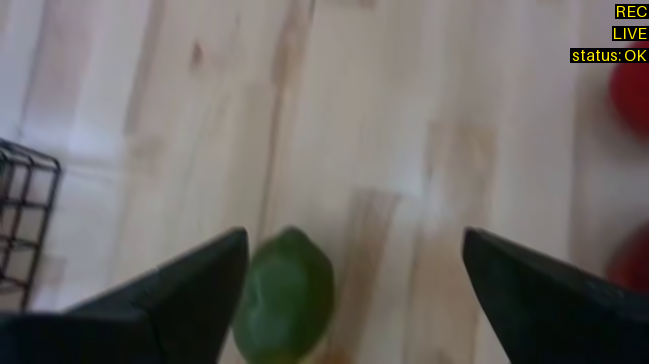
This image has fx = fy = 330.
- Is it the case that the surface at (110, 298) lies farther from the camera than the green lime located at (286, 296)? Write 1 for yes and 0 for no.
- 0
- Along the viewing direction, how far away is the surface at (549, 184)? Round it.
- approximately 20 cm
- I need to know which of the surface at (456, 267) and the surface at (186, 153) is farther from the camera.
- the surface at (186, 153)
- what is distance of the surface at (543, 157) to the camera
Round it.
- approximately 20 cm
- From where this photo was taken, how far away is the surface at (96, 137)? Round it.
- approximately 25 cm
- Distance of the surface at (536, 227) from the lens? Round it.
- approximately 19 cm
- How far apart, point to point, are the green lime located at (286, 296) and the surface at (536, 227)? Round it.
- approximately 15 cm
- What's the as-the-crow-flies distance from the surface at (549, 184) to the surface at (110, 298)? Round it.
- approximately 22 cm
